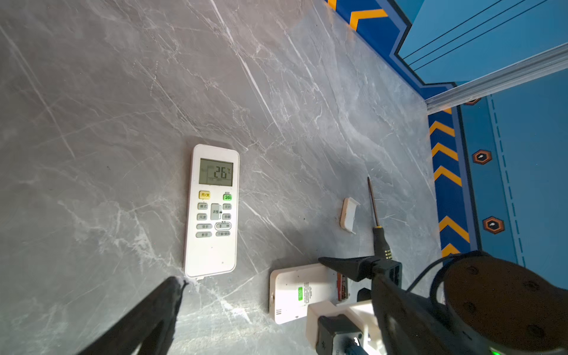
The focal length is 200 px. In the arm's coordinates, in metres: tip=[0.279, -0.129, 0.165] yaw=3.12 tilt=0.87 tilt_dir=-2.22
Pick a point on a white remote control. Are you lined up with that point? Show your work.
White remote control: at (210, 258)
Spot straight below the gripper: (197, 251)
Error right in the image ≈ 0.014 m
Error up in the image ≈ -0.007 m
Image right, in the arm's axes = (cos(yaw), sin(yaw)) = (cos(3.12), sin(3.12)) = (-1.000, 0.022)
Image up, in the arm's axes = (-sin(yaw), cos(yaw)) = (-0.022, -1.000)
Move = error right × image right + error up × image up = 0.014 × (-1.000, 0.022) + (-0.007) × (-0.022, -1.000) = (-0.014, 0.007) m
Goal = tip + move = (0.279, -0.129) + (-0.014, 0.007) = (0.265, -0.122) m
Length of the move = √((-0.014)² + 0.007²) = 0.016 m
Lined up (within 0.02 m)? 0.016 < 0.02, so yes
